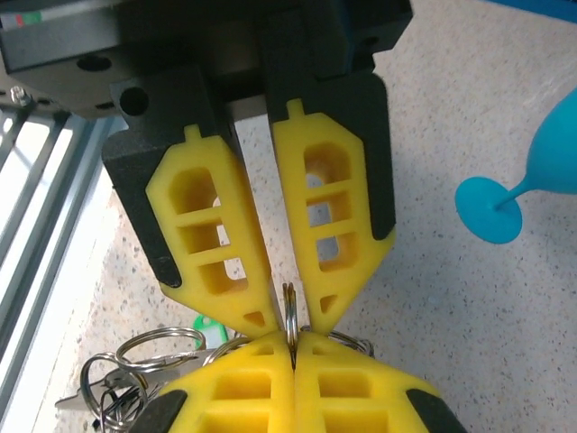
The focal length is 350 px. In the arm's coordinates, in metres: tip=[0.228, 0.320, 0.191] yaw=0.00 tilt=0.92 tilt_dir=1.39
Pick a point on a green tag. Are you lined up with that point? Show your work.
Green tag: at (213, 329)
Spot straight below the gripper: (240, 372)
Gap right in the picture ≈ -0.021 m
Gap up in the picture ≈ 0.029 m
Picture right, in the arm's axes = (cos(yaw), sin(yaw)) = (cos(0.00), sin(0.00)) = (1.000, 0.000)
Picture up, in the arm's axes = (-sin(yaw), cos(yaw)) = (0.000, 1.000)
Move = gap right · picture right + gap up · picture up = -0.021 · (1.000, 0.000) + 0.029 · (0.000, 1.000) = (-0.021, 0.029) m
New position = tip + move = (0.228, 0.320) + (-0.021, 0.029) = (0.207, 0.349) m
Distance to move = √((-0.021)² + 0.029²) = 0.036 m
Lined up (within 0.02 m)? 0.036 ≥ 0.02, so no
